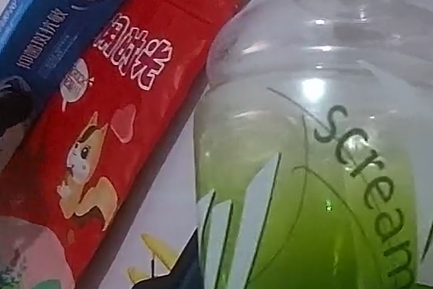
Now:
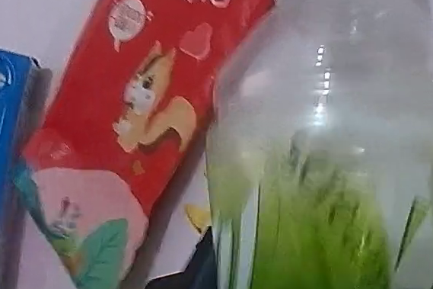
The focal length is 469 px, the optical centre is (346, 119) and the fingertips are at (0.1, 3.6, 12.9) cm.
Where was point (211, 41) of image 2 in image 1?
[133, 126]
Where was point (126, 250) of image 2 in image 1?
out of view
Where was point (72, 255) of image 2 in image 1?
out of view
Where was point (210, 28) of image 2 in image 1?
[134, 111]
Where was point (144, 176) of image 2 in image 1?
[75, 245]
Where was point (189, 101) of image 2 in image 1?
[111, 183]
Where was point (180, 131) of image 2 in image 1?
[104, 211]
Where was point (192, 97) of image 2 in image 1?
[115, 178]
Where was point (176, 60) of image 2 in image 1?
[107, 138]
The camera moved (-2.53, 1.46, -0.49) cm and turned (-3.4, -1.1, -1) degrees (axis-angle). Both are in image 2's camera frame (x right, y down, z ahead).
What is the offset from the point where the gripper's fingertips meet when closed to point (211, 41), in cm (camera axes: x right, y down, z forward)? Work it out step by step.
Same point in image 1: (133, 126)
Lens distortion: too large to triangulate
Depth ~ 19.2 cm
Right of the camera ~ -5.8 cm
Down from the camera ~ -3.3 cm
Offset = (right, down, depth) - fingertips = (-5.8, -3.3, 19.2) - (0.1, 3.6, 12.9) = (-5.9, -6.9, 6.3) cm
Would the fingertips close on that exact spot? no
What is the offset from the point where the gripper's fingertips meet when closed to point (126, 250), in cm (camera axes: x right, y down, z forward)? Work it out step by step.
Same point in image 1: out of view, so can't triangulate
Depth ~ 18.1 cm
Right of the camera ~ -9.5 cm
Down from the camera ~ 5.6 cm
Offset = (right, down, depth) - fingertips = (-9.5, 5.6, 18.1) - (0.1, 3.6, 12.9) = (-9.6, 2.0, 5.2) cm
Would the fingertips close on that exact spot? no
